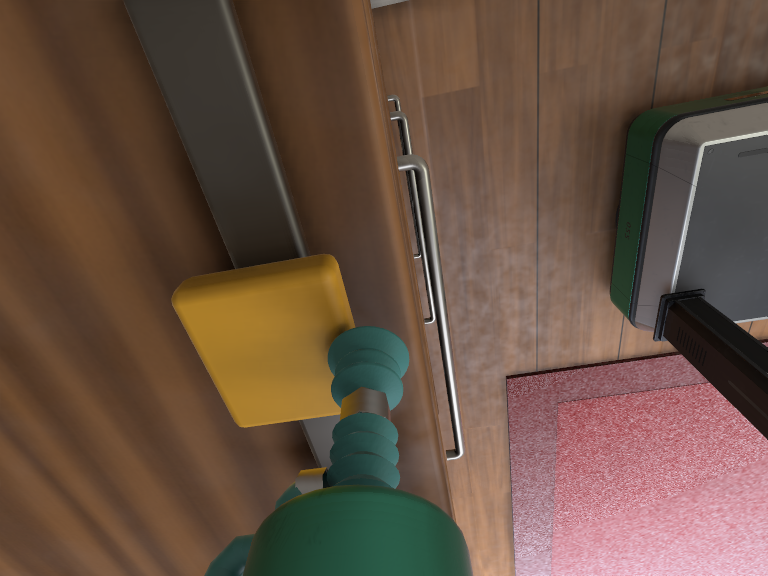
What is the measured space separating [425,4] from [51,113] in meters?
0.982

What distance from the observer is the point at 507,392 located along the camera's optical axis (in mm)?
1457

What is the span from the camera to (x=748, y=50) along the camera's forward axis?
0.941m

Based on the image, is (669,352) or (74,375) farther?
(669,352)

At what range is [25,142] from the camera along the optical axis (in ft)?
0.413

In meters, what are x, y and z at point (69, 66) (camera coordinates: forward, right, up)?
(0.115, -0.090, 0.064)

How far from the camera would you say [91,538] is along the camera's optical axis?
0.237 m

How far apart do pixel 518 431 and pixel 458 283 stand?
28.03 inches

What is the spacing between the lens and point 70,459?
7.92 inches

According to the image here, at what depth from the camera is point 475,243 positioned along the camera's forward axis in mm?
1182

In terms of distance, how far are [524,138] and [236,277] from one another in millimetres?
1074

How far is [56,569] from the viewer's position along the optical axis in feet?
0.834

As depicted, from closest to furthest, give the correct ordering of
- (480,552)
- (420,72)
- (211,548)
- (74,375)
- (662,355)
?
(74,375)
(211,548)
(420,72)
(662,355)
(480,552)

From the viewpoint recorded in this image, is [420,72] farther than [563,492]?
No

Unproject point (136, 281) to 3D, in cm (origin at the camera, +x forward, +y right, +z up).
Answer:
(15.1, -9.3, 0.2)

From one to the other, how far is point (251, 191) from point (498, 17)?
3.346 feet

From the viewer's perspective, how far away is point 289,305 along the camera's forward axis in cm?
11.6

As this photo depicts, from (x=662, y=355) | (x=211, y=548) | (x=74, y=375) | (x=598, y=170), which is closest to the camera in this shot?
(x=74, y=375)

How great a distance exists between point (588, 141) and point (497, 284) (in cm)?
46.0

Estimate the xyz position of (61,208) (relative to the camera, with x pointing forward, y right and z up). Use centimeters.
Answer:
(13.6, -11.0, 2.7)

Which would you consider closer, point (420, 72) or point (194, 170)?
point (194, 170)

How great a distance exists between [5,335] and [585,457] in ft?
6.187

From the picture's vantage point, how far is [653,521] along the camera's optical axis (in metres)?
1.863
